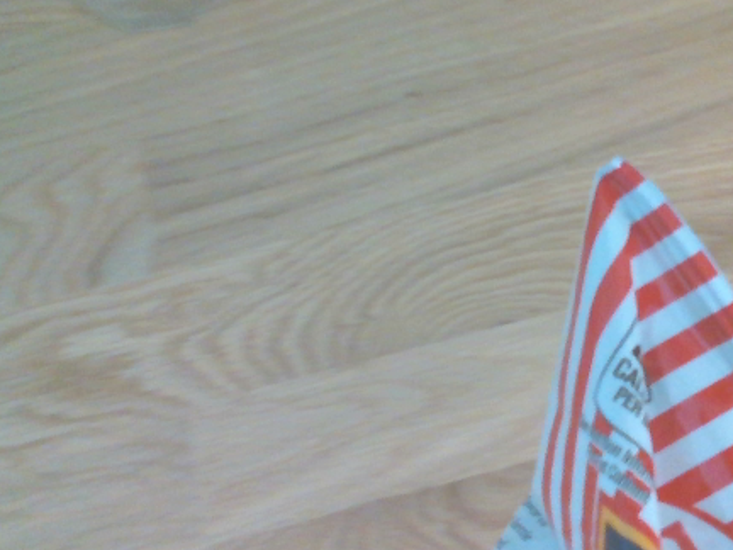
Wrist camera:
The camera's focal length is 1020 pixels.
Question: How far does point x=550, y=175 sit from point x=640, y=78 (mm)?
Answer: 51 millimeters

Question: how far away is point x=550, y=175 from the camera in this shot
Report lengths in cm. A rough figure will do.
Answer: 38 centimeters

